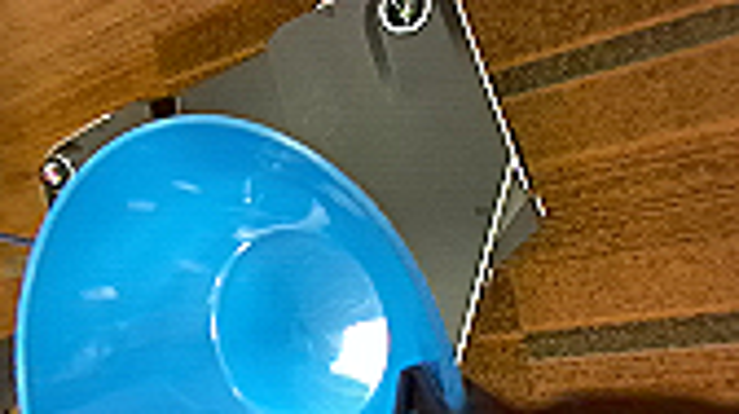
[INFO] lens-to-pixel (635, 213) distance (m): 0.610
[INFO] distance from camera to the blue bowl @ (222, 288) (m): 0.188
[INFO] estimated depth of pixel (169, 134) (m): 0.145
[INFO] estimated depth of pixel (81, 112) (m): 0.928
[INFO] closer to camera (pixel (217, 248) vs pixel (732, 222)): pixel (217, 248)
